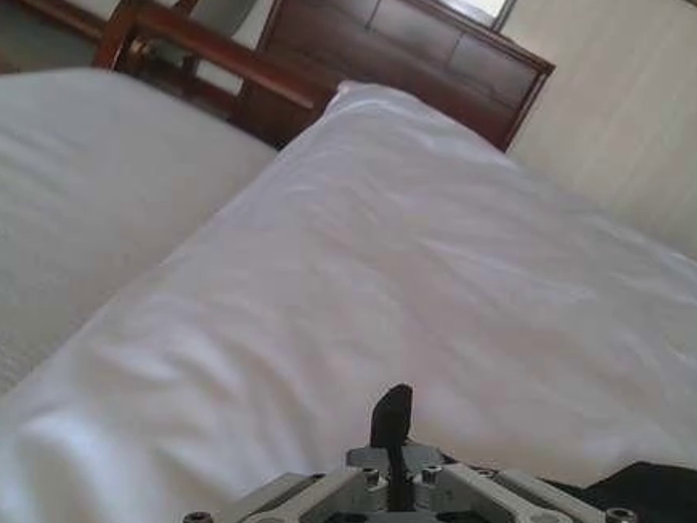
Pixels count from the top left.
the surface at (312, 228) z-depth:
44 cm
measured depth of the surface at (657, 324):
62 cm
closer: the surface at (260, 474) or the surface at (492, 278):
the surface at (260, 474)
